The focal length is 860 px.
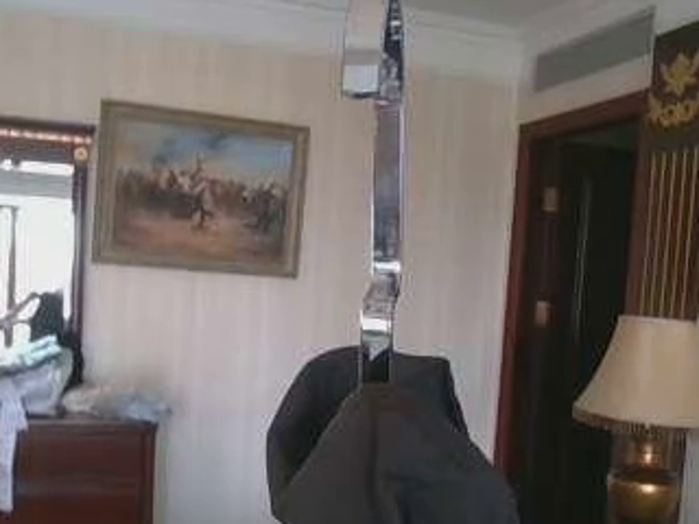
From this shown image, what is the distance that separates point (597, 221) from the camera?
3795 mm

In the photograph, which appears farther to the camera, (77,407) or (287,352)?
(287,352)

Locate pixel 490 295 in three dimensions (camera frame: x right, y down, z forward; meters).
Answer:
(0.629, 0.158, 3.869)

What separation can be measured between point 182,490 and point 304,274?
1014 mm

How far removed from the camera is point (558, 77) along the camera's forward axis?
3.631m

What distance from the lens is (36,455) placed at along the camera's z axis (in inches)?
107.60

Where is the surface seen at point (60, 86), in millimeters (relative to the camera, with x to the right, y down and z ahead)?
(-1078, -649, 3259)

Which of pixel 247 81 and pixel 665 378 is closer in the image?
pixel 665 378

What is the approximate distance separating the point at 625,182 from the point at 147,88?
2032 millimetres

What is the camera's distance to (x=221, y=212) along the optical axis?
344.9cm

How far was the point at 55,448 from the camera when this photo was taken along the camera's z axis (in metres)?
2.754

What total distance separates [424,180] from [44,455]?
193.5cm

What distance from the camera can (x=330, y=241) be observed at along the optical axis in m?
3.617

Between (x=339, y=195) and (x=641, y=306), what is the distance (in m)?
1.303

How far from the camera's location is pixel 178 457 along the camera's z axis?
3.384m

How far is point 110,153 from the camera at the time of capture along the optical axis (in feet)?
10.829

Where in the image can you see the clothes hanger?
(385, 169)
